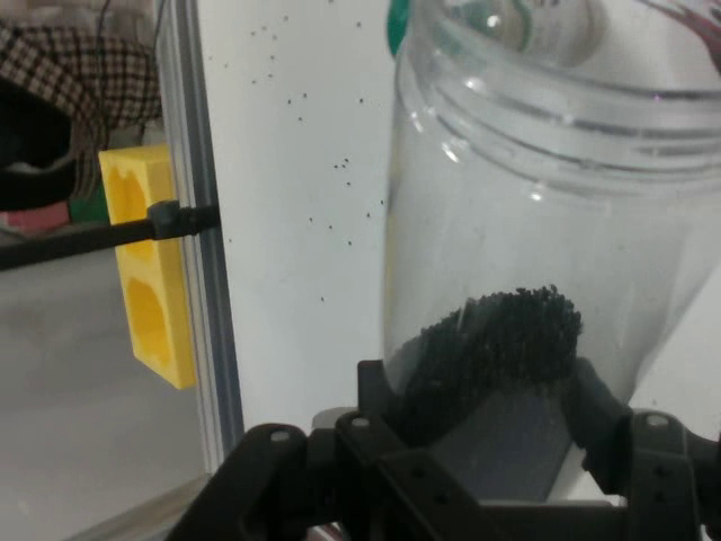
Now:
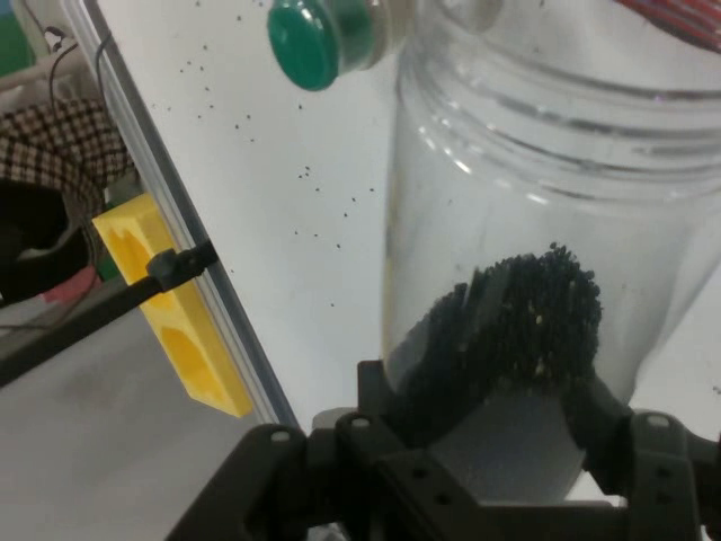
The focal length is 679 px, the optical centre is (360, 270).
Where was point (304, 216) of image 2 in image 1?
[326, 206]
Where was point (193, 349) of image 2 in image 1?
[154, 309]
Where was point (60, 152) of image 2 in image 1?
[83, 81]
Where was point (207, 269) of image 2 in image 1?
[200, 233]
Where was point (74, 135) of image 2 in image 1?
[103, 70]
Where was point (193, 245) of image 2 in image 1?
[193, 205]
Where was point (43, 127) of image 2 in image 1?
[75, 52]
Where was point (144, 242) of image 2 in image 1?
[145, 189]
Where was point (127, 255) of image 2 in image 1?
[121, 196]
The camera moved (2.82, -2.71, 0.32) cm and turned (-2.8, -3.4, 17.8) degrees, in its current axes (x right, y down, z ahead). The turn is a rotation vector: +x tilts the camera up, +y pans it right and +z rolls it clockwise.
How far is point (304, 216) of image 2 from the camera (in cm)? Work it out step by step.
Match in image 1: (326, 206)
Lens distortion: small
Corrected for the turn = (326, 206) rotated by (2.8, 3.4, -17.8) degrees = (342, 180)
Disparity in x = 342 − 304 = 38 px
Pixels from centre = 342 − 360 = -18 px
Depth = (focal length × move right − pixels from centre × move ahead) ÷ disparity = (679 × 2.82 − (-18) × 0.32) ÷ 38 = (1914.78 − (-5.76)) ÷ 38 = 1920.54 ÷ 38 = 50.5 cm
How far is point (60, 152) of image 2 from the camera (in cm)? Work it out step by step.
Match in image 1: (83, 81)
Lens distortion: small
Corrected for the turn = (83, 81) rotated by (2.8, 3.4, -17.8) degrees = (77, 137)
Disparity in x = 77 − 60 = 17 px
Pixels from centre = 77 − 360 = -283 px
Depth = (focal length × move right − pixels from centre × move ahead) ÷ disparity = (679 × 2.82 − (-283) × 0.32) ÷ 17 = (1914.78 − (-90.56)) ÷ 17 = 2005.34 ÷ 17 = 118.0 cm
